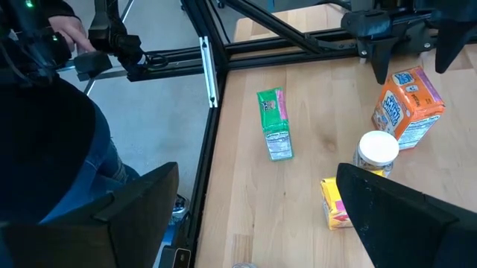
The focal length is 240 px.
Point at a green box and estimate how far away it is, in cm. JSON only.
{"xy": [276, 127], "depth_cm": 34.7}
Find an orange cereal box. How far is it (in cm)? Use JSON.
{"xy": [410, 109], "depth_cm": 30.4}
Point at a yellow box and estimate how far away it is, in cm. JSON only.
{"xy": [338, 220], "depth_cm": 32.0}
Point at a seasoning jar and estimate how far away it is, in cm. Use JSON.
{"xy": [376, 152], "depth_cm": 30.2}
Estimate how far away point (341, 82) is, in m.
0.490
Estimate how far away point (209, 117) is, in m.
0.537
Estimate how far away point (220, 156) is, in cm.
48.9
